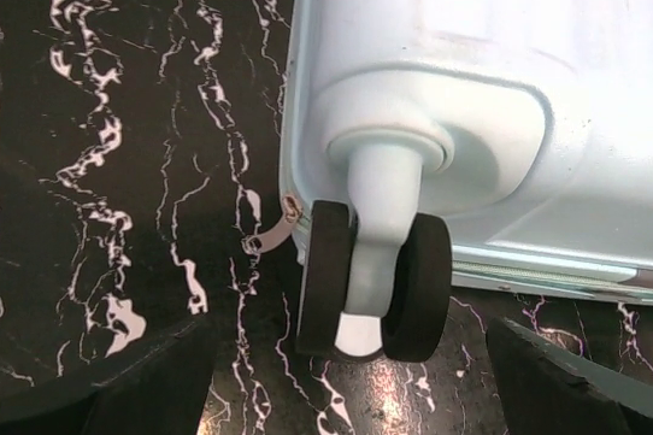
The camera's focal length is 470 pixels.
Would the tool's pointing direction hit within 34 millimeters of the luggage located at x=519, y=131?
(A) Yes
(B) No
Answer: (B)
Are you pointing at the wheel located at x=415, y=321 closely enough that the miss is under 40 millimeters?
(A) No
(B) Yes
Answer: (B)
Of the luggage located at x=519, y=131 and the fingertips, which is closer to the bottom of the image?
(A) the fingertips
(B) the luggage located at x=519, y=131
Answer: (A)
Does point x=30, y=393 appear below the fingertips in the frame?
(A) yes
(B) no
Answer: (A)
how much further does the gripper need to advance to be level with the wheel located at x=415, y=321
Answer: 6 millimeters.
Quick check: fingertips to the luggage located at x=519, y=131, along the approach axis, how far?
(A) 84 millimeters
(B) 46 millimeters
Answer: (B)
